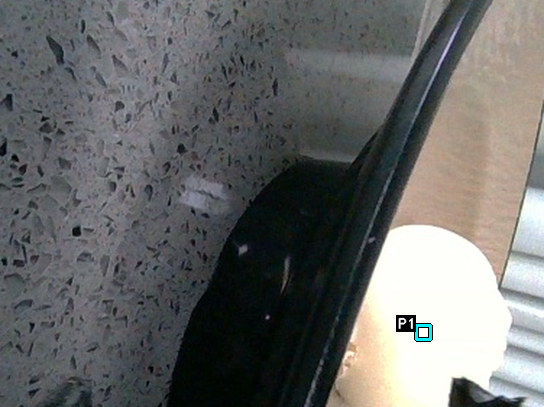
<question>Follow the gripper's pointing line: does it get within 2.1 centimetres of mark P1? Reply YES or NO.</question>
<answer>NO</answer>
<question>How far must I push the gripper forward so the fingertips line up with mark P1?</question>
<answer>around 3.7 centimetres</answer>
